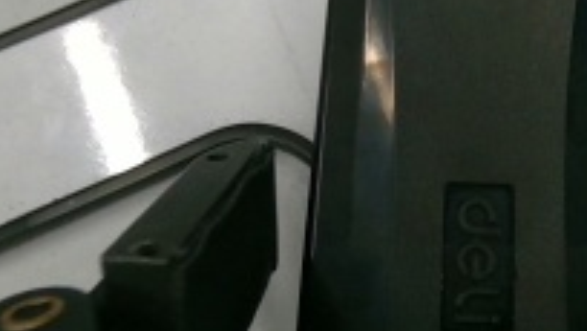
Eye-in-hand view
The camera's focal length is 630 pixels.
Which sits in front relative to the camera, the spot at pixel x=395, y=41 or the spot at pixel x=246, y=15?
=> the spot at pixel x=395, y=41
is the black rectangular plastic eraser at pixel x=470, y=177 closer than 6.7 in to the camera
(yes/no)
=> yes
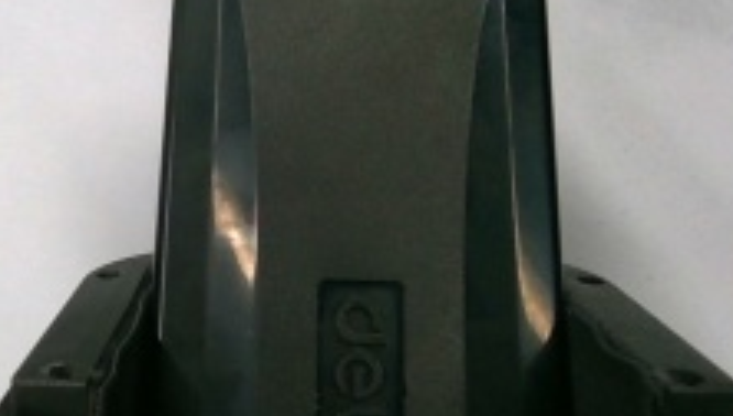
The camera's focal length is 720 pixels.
Which sits in front relative to the camera, the spot at pixel x=44, y=146 or the spot at pixel x=361, y=216?
=> the spot at pixel x=361, y=216
is the spot at pixel x=457, y=163 closer than 5 in to the camera
(yes/no)
=> yes
